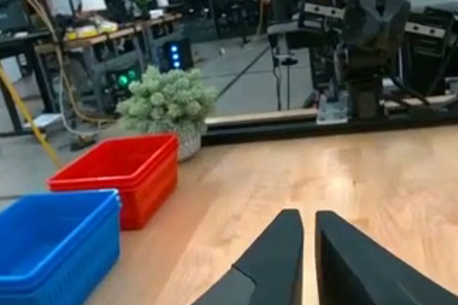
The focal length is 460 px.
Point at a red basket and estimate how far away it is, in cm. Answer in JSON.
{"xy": [143, 180], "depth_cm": 53.1}
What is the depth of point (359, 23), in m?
0.522
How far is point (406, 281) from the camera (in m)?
0.069
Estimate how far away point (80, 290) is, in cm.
40.7
